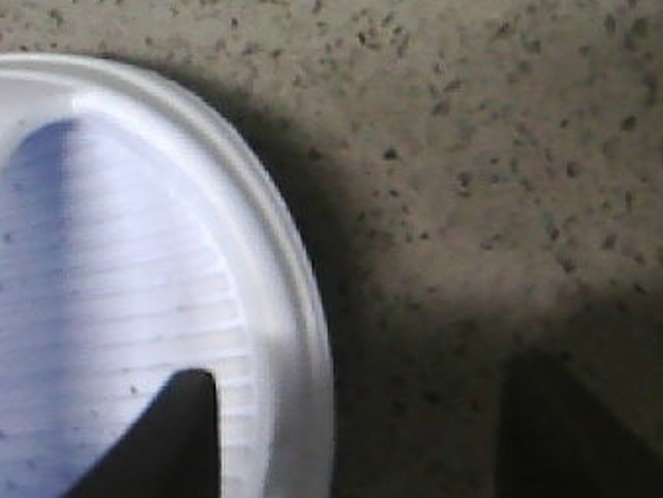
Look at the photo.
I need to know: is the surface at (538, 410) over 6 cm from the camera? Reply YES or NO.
YES
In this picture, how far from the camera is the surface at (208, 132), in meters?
Depth: 0.153 m.
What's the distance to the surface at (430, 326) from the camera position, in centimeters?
It's 15.9 cm away.
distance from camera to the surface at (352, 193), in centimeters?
The surface at (352, 193) sits about 16.7 cm away.
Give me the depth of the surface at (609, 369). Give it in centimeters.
Close to 14.9 cm.
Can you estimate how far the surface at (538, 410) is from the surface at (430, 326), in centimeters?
Looks like 6.2 cm.
